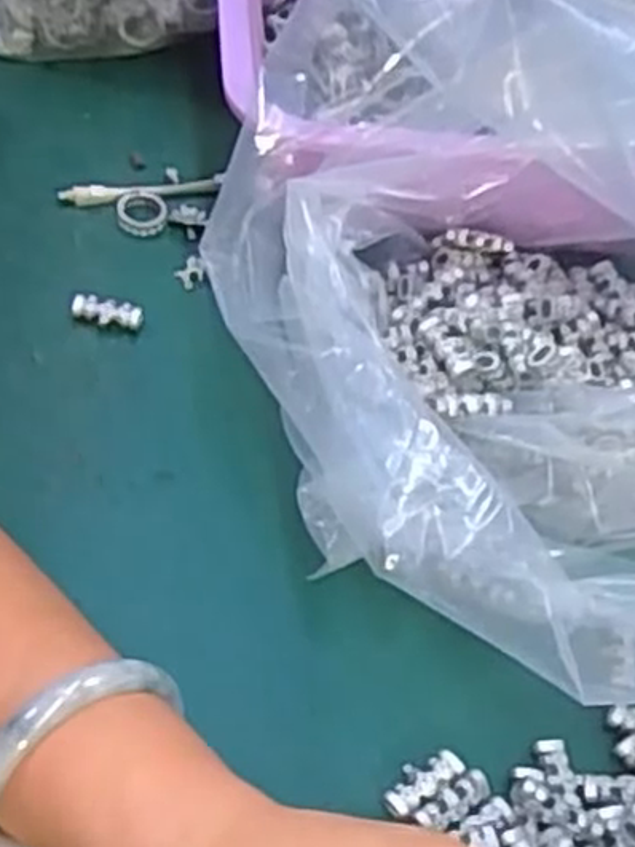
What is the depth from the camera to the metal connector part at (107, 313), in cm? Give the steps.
Edge pixels: (70, 306), (143, 321)
Real size parallel to the image plane ~ 3.3 cm
Apparent size = sqrt((143 - 70)**2 + (321 - 306)**2) = 75 px
Focal length ~ 1060 px
Distance from the camera = focal length * real size / apparent size = 1060 * 3.3 / 75 = 46.6 cm
